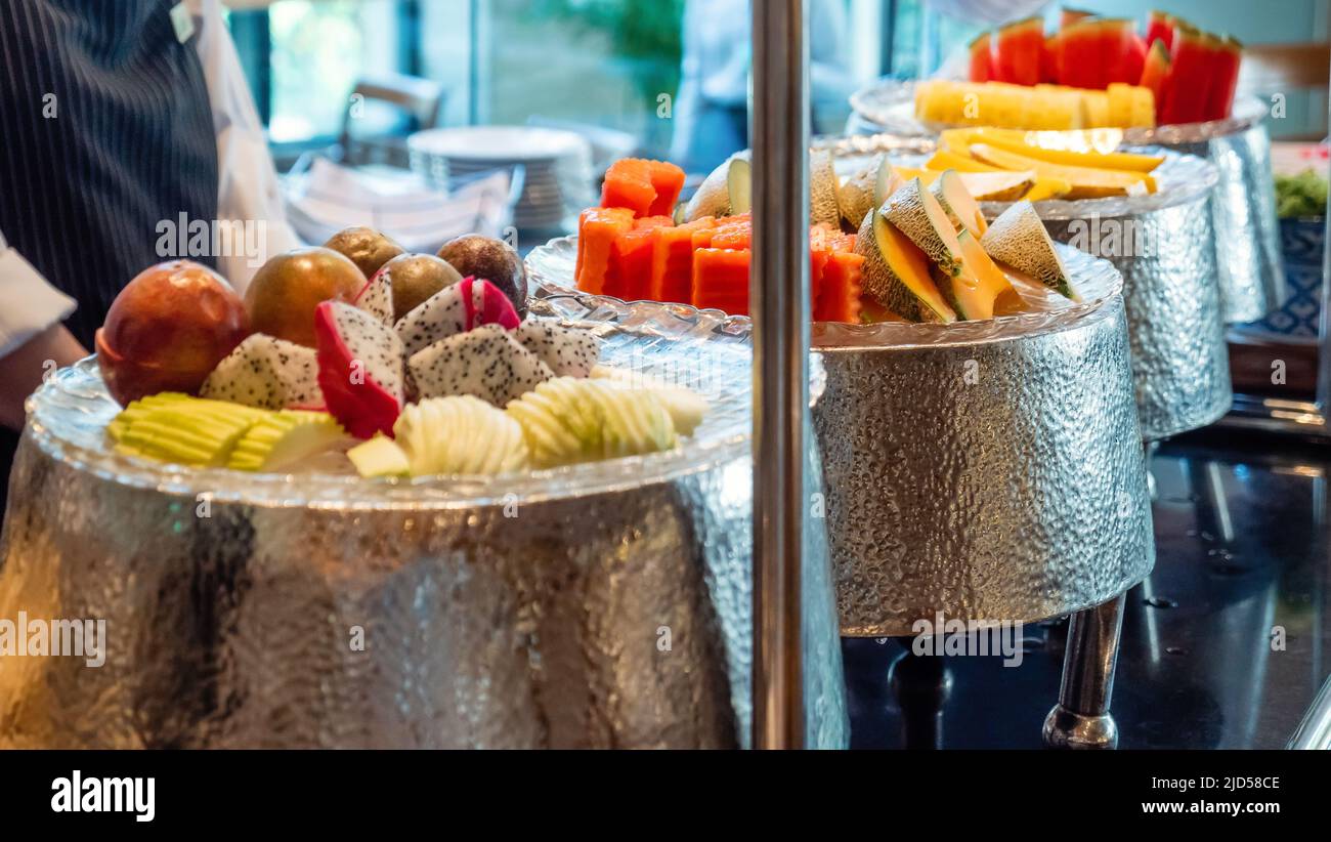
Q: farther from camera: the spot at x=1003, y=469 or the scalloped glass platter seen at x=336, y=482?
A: Of the pair the spot at x=1003, y=469 and the scalloped glass platter seen at x=336, y=482, the one farther out is the spot at x=1003, y=469.
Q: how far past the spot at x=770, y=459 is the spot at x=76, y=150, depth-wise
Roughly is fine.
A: The difference in camera distance, the spot at x=76, y=150 minus the spot at x=770, y=459, is 3 feet.
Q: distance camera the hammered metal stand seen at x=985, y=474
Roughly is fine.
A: The range from the camera to the hammered metal stand seen at x=985, y=474 is 5 feet.
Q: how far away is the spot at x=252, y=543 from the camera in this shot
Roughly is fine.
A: Looking through the camera, the spot at x=252, y=543 is about 4 feet away.
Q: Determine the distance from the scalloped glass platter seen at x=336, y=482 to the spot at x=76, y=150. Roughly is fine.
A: As the crow flies, the scalloped glass platter seen at x=336, y=482 to the spot at x=76, y=150 is 3 feet.
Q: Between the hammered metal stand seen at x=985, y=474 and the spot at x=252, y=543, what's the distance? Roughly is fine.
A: The Euclidean distance from the hammered metal stand seen at x=985, y=474 to the spot at x=252, y=543 measures 2 feet.
